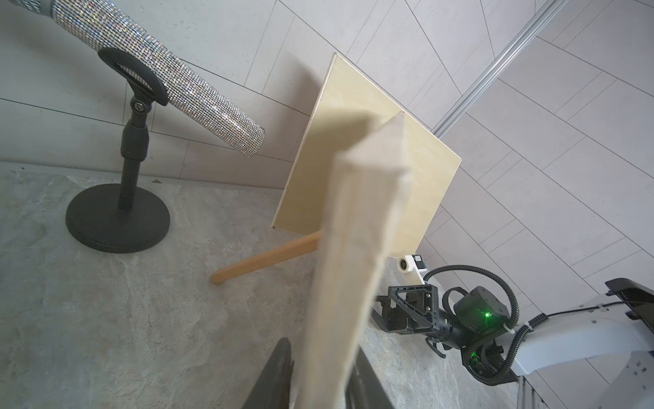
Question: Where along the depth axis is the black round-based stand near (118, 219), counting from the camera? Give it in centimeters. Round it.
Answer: roughly 31 centimeters

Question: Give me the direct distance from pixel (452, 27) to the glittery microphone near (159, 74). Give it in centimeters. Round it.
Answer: roughly 63 centimeters

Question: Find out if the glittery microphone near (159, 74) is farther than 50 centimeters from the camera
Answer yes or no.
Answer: no

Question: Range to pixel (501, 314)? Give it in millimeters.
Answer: roughly 400 millimeters

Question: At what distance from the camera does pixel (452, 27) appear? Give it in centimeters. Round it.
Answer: roughly 54 centimeters

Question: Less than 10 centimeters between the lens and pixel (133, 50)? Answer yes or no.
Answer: no

